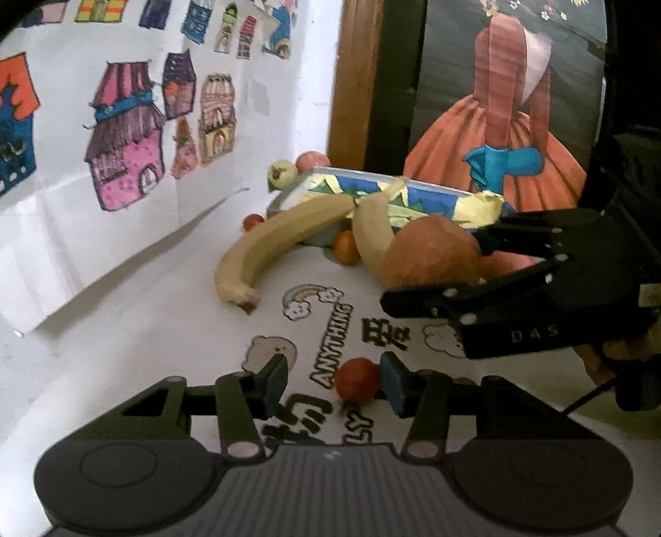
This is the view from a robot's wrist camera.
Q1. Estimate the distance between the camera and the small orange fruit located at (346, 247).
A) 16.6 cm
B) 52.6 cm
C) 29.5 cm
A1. C

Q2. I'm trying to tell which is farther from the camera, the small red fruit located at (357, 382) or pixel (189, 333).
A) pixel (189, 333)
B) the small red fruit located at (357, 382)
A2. A

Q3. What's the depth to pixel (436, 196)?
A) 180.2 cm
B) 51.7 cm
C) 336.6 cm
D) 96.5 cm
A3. B

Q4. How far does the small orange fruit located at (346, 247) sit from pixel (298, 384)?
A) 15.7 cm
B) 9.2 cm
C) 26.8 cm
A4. A

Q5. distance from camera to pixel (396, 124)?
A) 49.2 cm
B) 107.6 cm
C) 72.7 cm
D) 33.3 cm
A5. C

